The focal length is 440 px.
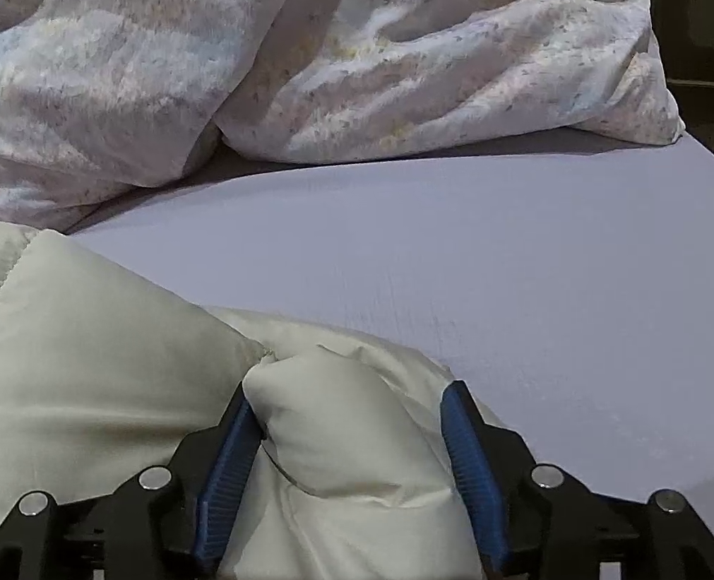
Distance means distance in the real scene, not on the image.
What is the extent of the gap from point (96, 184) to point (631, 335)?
1.145 feet

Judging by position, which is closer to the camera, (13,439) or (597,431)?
(13,439)

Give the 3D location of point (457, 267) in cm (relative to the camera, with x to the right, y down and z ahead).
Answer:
(5.2, -1.2, 21.9)

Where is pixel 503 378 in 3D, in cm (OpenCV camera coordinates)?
(6.3, 3.8, 17.6)

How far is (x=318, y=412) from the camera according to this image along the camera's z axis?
0.09 metres

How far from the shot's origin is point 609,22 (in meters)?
0.24

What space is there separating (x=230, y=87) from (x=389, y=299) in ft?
0.53

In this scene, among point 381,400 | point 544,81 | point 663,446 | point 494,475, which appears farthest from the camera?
point 544,81

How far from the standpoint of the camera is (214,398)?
4.52 inches

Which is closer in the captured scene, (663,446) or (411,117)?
(663,446)

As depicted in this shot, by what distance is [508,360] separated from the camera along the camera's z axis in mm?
181

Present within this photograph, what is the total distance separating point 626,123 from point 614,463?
25.9 centimetres

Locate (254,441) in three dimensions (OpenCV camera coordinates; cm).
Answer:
(-2.4, 3.6, 9.7)

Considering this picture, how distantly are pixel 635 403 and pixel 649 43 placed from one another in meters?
0.29

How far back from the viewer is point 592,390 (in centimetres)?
16.6

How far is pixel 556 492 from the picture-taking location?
0.07 m

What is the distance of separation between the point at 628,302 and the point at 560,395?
7.2 cm

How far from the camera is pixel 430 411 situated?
117 millimetres

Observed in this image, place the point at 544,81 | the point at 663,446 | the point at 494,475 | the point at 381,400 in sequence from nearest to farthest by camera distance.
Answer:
the point at 494,475 → the point at 381,400 → the point at 663,446 → the point at 544,81

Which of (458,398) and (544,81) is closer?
(458,398)

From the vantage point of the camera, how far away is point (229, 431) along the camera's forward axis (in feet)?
0.29

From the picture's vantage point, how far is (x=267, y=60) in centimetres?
24.0

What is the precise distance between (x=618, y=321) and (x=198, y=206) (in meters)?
0.26
